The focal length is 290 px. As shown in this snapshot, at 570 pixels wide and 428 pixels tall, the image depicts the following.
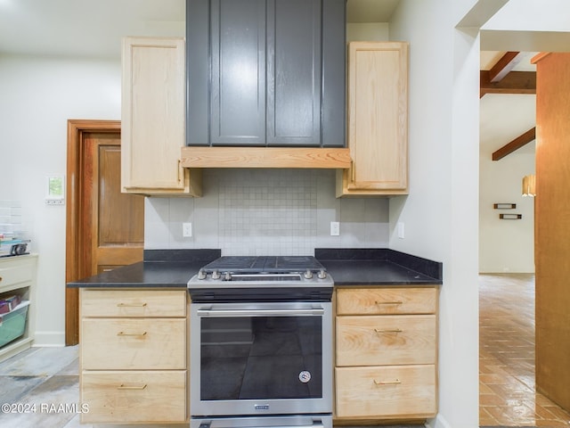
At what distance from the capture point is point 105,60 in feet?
8.96

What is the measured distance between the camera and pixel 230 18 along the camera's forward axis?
182cm

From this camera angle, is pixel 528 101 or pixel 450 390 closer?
pixel 450 390

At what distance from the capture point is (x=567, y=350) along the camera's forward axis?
1885 millimetres

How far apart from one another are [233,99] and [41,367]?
8.73ft

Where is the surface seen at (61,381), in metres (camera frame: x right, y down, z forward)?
(-1.70, 1.26, 2.18)

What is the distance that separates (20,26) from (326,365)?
337 cm

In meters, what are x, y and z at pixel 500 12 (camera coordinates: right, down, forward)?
(1.13, -1.05, 1.50)

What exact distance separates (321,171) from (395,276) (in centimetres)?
97

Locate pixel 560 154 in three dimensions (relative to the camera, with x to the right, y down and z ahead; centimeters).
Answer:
(185, -40, 192)

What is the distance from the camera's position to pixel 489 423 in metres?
1.73

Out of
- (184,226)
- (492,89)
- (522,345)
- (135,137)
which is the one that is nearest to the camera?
(135,137)

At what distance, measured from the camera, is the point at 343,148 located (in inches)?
71.4

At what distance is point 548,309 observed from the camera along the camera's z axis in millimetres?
2027

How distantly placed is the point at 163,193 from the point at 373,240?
1.59m

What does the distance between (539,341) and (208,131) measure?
277 centimetres

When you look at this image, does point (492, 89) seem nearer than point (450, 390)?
No

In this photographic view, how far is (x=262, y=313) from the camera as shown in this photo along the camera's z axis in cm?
151

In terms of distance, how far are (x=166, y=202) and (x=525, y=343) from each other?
3.60 m

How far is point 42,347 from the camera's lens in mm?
2717

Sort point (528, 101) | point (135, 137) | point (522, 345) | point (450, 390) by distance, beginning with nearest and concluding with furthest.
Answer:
1. point (450, 390)
2. point (135, 137)
3. point (522, 345)
4. point (528, 101)

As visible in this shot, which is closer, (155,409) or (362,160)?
(155,409)

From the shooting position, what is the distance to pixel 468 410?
1.46m
